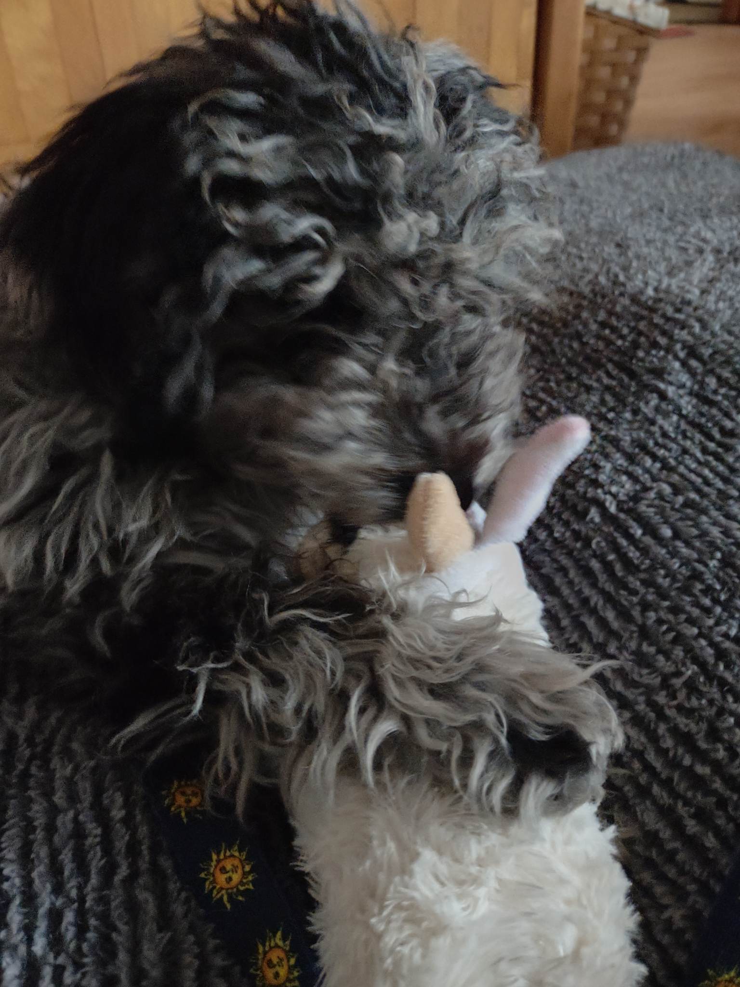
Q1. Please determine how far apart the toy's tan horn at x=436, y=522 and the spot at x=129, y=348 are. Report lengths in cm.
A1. Approximately 13.4 cm

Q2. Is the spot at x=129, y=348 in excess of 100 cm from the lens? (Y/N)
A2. N

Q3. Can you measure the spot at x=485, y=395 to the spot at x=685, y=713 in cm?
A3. Approximately 15.4 cm

